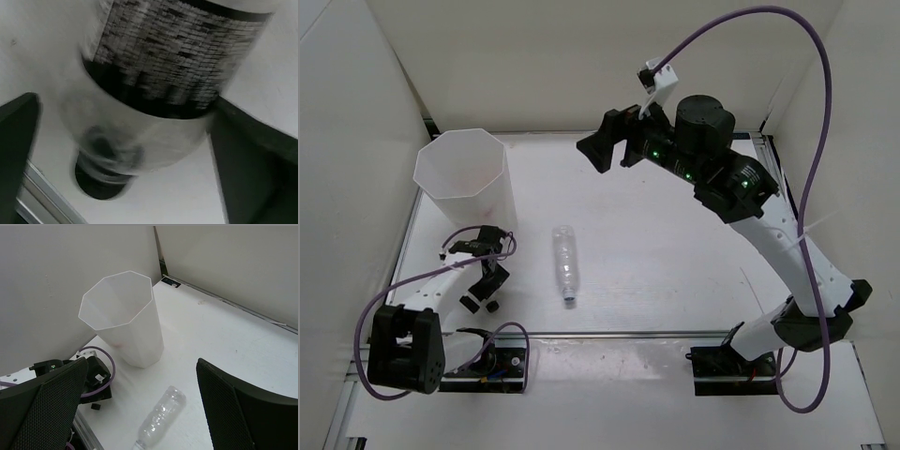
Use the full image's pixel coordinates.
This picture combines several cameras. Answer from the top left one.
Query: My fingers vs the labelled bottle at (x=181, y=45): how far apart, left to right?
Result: right by 1.9 centimetres
